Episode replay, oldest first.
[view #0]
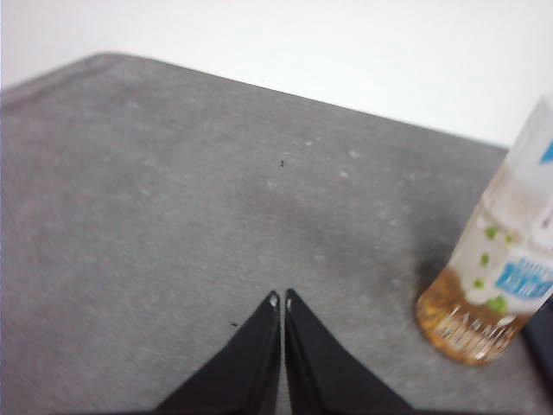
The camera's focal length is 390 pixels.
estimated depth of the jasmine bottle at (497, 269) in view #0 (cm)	24
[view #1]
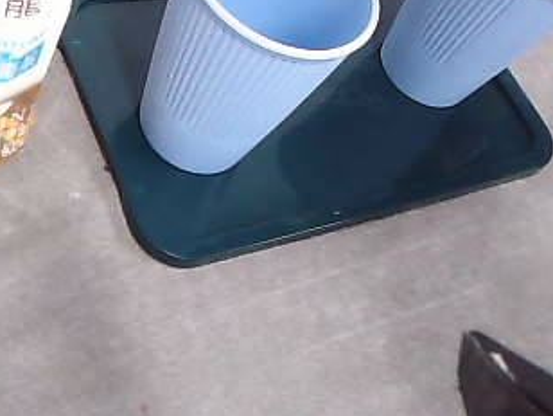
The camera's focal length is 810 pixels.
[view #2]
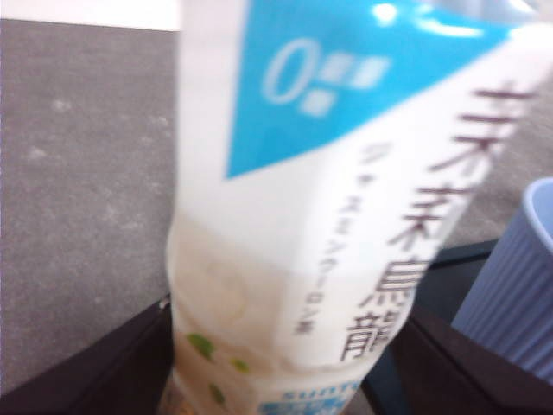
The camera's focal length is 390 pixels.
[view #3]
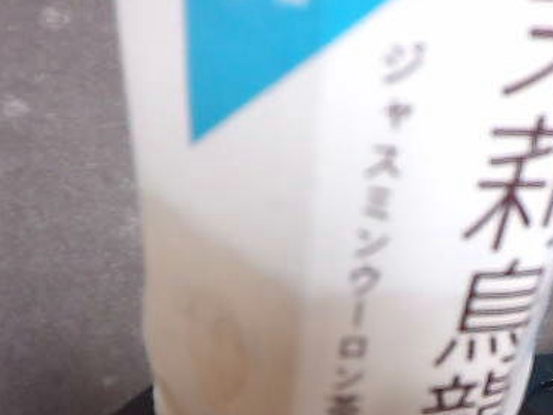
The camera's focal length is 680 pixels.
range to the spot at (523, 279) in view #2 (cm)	12
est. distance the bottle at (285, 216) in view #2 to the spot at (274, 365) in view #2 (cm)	4
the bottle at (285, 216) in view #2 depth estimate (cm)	7
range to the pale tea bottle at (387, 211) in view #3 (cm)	7
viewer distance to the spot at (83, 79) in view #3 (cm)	32
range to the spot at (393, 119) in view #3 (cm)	6
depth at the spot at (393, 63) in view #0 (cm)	64
